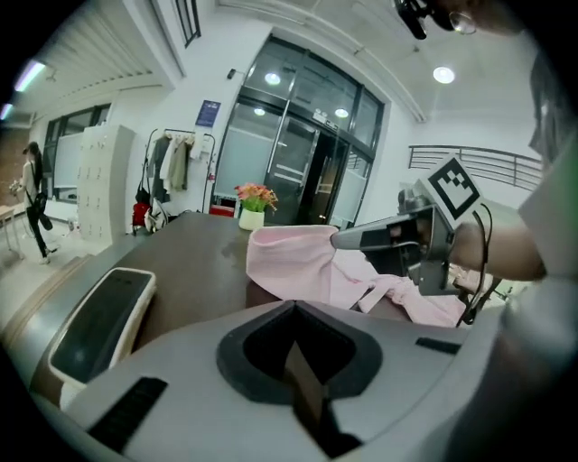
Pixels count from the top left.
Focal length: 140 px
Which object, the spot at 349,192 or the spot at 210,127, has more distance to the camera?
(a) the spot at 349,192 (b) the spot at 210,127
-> (a)
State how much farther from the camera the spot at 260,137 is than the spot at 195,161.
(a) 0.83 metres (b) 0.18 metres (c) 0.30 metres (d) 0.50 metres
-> (d)
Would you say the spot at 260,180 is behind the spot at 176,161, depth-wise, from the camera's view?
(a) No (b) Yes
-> (b)
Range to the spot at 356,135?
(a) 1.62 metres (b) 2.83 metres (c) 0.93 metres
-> (b)
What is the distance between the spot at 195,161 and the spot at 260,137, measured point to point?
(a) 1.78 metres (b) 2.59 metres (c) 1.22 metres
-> (c)
